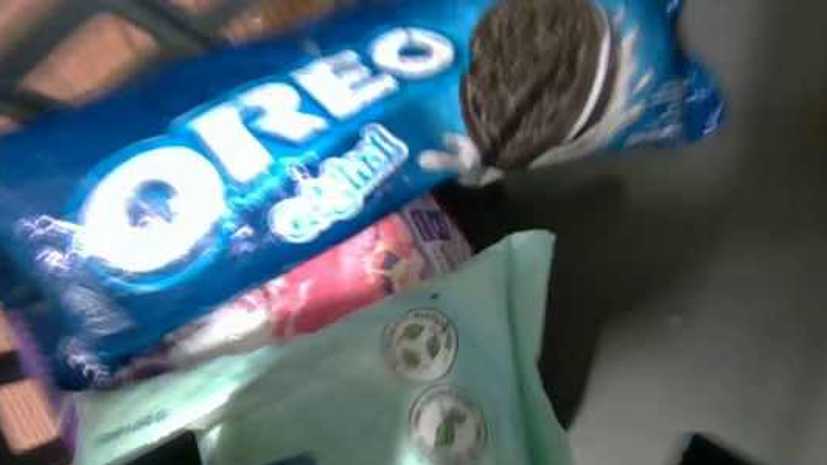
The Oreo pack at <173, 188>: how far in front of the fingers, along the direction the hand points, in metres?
Approx. 0.029 m.
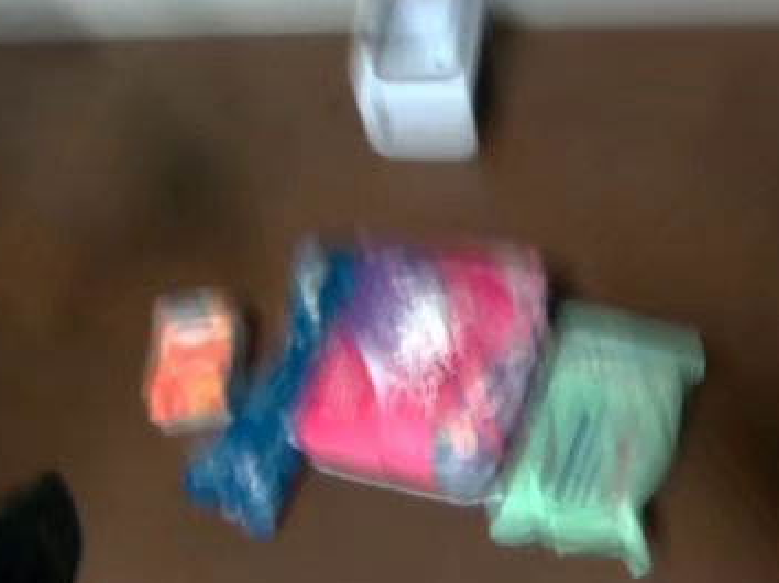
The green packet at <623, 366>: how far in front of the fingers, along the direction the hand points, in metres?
Approx. 0.254 m.
